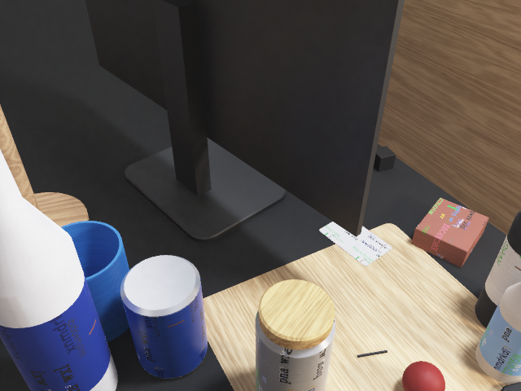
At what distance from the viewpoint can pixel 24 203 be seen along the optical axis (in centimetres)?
33.8

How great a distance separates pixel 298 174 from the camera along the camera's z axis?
540mm

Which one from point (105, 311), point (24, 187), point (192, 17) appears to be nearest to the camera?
point (105, 311)

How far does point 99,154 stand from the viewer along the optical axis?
80.3 centimetres

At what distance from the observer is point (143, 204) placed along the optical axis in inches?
27.71

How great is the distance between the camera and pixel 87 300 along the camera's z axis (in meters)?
0.401

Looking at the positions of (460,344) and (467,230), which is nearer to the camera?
(460,344)

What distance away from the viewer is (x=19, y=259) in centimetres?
33.4

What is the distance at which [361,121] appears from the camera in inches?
17.13

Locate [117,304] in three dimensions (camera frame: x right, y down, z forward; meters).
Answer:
(-0.150, 0.114, 0.504)

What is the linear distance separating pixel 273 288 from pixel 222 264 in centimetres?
21.7

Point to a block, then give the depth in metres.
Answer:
(384,159), 0.753 metres

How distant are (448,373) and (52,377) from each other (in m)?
0.381

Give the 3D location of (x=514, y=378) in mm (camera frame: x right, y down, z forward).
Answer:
(254, 183, 480)

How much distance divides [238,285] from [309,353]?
0.218 m

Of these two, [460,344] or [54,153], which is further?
[54,153]

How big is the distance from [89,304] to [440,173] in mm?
715

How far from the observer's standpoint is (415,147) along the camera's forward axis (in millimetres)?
947

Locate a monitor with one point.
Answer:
(254, 102)
